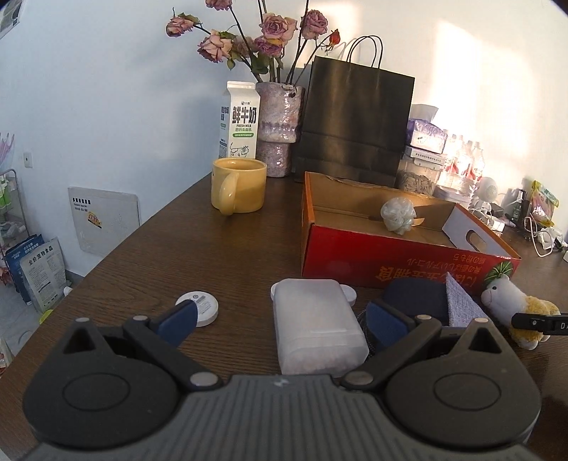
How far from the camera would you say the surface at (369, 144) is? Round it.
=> approx. 60 cm
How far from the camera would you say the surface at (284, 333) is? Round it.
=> approx. 18 cm
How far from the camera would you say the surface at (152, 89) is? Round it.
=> approx. 69 cm
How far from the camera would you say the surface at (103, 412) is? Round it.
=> approx. 4 cm
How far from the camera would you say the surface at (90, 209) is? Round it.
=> approx. 91 cm
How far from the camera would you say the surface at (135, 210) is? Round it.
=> approx. 88 cm
